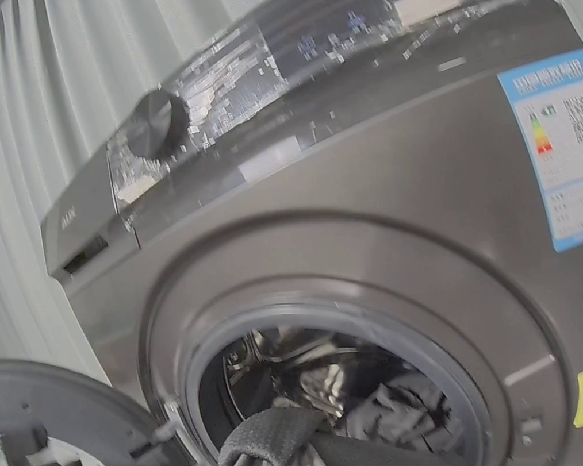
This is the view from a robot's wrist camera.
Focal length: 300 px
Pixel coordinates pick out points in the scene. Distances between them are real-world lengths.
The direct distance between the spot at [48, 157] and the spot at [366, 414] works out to 1.481 m.
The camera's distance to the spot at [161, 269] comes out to 0.268 m.
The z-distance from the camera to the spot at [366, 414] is 0.363 m.
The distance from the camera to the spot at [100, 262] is 0.304 m.
